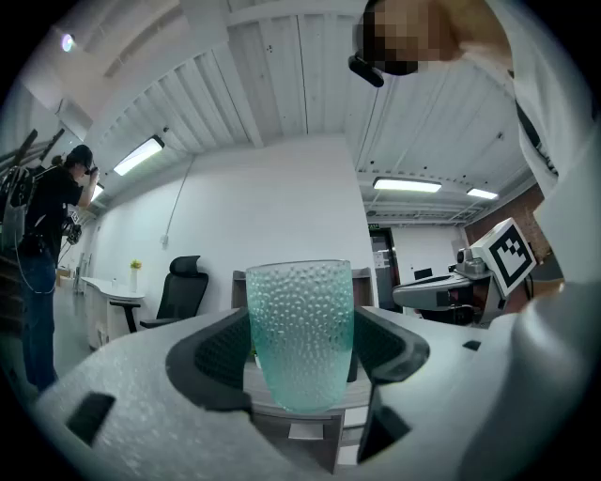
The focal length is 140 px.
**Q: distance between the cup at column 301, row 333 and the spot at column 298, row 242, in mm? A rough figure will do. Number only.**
976

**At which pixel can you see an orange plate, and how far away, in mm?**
Can't see any orange plate

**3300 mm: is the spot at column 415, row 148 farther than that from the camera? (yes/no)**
No

